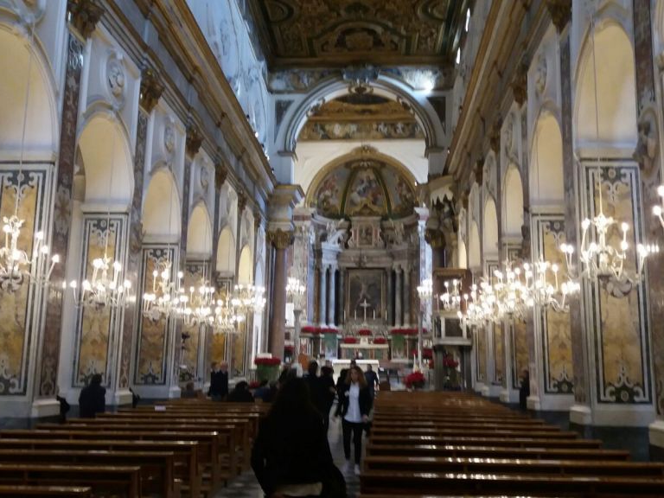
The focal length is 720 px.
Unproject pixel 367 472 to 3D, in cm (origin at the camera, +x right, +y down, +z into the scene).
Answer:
(21, 134, 430)

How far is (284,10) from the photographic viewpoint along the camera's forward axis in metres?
22.4

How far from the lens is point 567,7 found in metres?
9.94

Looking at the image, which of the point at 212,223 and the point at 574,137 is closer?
the point at 574,137

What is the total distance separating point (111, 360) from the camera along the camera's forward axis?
472 inches

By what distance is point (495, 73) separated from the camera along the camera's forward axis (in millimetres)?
15289

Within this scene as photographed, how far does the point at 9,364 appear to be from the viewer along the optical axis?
8891 mm

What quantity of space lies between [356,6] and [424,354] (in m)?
12.8

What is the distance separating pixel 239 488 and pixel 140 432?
134 centimetres

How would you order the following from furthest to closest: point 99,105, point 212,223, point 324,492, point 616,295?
point 212,223 → point 99,105 → point 616,295 → point 324,492

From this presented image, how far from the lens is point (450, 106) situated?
25.2 meters

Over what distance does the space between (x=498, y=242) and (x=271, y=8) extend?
443 inches

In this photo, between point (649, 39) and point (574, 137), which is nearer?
point (649, 39)

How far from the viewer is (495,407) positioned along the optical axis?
11.2 m

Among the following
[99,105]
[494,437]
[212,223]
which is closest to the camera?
[494,437]

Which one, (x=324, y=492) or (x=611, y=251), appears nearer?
(x=324, y=492)

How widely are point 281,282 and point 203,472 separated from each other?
20688 millimetres

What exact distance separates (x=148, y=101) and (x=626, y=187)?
8.30 m

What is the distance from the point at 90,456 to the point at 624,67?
769 cm

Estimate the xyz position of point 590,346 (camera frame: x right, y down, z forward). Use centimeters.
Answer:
(327, 123, 903)

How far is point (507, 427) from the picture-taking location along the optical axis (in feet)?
25.2

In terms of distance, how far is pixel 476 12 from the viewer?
1922 centimetres

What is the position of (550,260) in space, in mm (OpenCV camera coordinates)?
(3587, 192, 11758)
